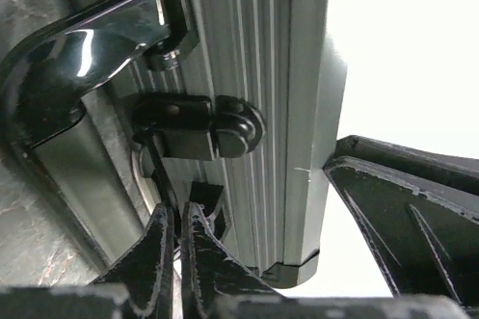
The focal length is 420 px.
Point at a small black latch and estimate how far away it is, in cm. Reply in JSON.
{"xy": [204, 131], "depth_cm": 16.0}
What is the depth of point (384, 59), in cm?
63.6
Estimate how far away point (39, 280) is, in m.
0.151
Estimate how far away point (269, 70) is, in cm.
14.2
